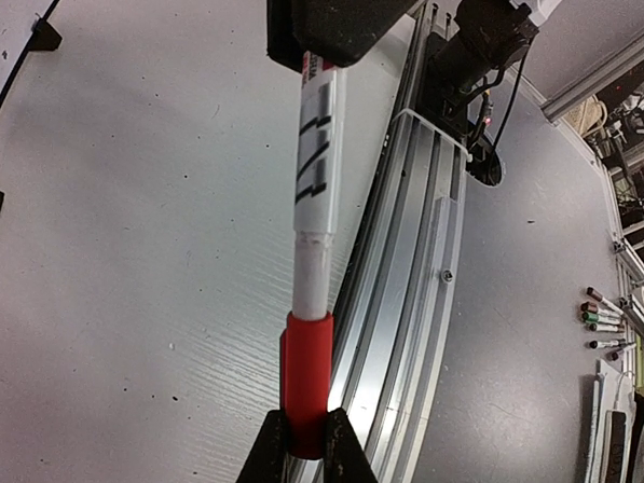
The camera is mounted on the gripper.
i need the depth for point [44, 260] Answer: 18.7 cm
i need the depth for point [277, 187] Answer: 28.3 cm
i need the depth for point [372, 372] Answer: 25.1 cm
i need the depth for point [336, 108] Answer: 7.5 cm
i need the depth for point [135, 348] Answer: 19.8 cm
